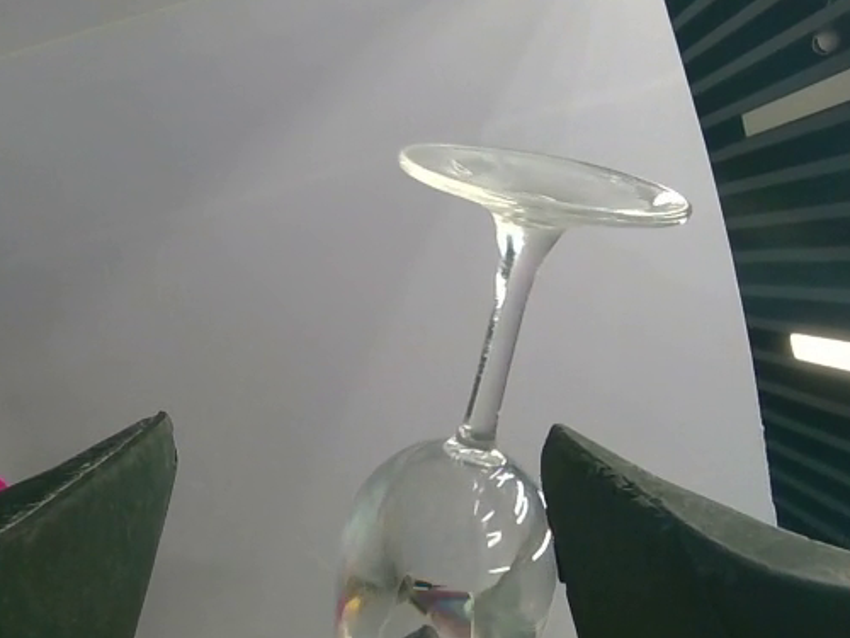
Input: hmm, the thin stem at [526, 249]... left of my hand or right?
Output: right
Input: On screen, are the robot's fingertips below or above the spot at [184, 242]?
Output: below
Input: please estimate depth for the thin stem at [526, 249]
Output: around 6.5 inches
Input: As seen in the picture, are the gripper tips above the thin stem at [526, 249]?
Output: no
